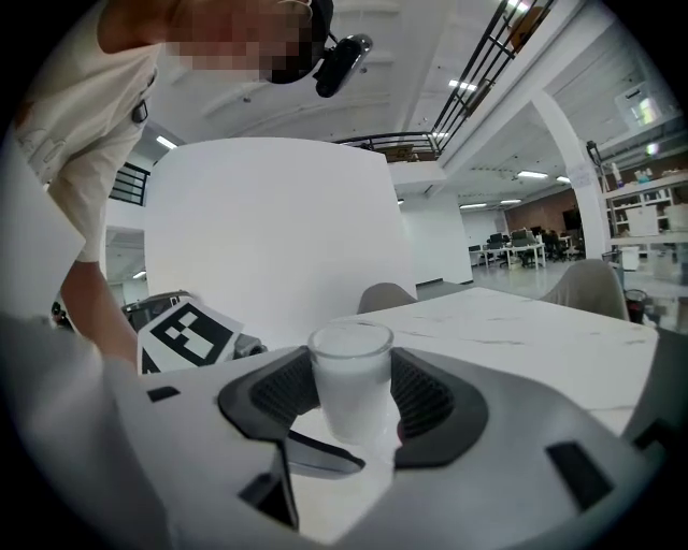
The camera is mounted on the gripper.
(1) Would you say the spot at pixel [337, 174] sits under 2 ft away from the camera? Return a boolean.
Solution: false
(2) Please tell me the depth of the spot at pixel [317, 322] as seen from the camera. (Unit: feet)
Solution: 4.5
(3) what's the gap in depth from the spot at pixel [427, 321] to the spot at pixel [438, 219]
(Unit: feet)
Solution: 12.0
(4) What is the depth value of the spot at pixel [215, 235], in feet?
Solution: 4.4
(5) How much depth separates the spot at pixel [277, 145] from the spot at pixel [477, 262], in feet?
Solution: 12.2
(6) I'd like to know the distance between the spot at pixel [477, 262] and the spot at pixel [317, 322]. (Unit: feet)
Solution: 21.2
